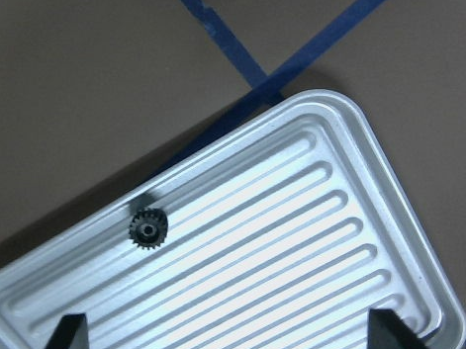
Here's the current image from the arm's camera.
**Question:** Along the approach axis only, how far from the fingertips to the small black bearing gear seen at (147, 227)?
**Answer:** 9.3cm

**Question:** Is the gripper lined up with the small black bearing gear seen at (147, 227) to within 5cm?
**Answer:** yes

